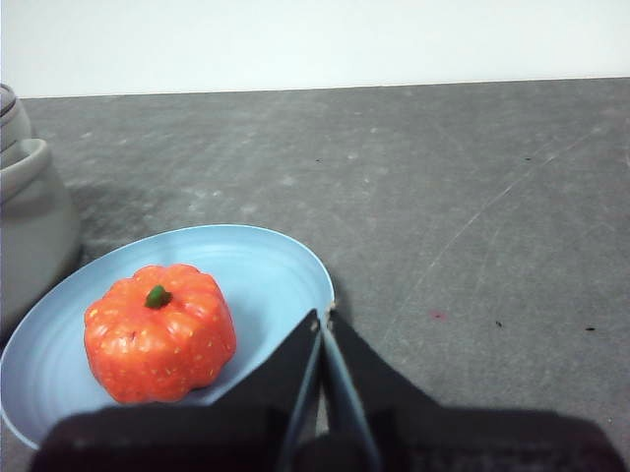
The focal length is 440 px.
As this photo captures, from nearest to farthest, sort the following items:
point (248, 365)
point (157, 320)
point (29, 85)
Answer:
point (157, 320), point (248, 365), point (29, 85)

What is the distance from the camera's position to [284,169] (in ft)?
1.63

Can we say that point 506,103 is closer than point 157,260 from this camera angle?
No

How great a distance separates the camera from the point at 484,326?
0.28 m

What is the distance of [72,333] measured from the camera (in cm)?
30.1

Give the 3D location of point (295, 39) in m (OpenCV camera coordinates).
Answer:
(-0.044, -0.317, 0.724)

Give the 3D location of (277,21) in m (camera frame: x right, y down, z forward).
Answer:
(-0.073, -0.342, 0.713)

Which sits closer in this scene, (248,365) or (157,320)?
(157,320)

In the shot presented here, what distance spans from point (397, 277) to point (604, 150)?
29.7 centimetres

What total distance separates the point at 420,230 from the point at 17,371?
0.30 m

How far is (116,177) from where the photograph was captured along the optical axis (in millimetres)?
519

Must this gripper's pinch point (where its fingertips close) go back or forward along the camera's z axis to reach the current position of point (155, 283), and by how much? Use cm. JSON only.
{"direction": "forward", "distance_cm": 11.9}

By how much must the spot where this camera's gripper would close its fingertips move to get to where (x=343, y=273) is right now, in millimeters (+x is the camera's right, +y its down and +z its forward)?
(15, 4, 204)

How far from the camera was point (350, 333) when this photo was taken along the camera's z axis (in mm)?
109

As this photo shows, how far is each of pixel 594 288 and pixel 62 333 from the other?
1.173 feet

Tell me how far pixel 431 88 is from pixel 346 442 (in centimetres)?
69.3

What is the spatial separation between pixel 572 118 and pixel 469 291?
0.35 meters

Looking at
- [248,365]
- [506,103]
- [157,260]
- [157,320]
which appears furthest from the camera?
[506,103]

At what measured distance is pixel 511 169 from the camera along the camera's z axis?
44.8cm

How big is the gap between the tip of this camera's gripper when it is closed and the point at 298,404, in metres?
0.05

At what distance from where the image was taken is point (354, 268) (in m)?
0.34

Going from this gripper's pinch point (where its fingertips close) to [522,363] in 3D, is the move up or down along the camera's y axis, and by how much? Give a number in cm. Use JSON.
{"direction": "down", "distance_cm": 4.8}

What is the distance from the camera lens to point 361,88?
732 mm

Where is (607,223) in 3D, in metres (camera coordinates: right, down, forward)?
(0.228, -0.009, 0.358)

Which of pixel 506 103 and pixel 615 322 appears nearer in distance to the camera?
pixel 615 322

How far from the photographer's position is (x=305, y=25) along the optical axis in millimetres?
708

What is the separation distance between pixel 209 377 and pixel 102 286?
0.14 meters
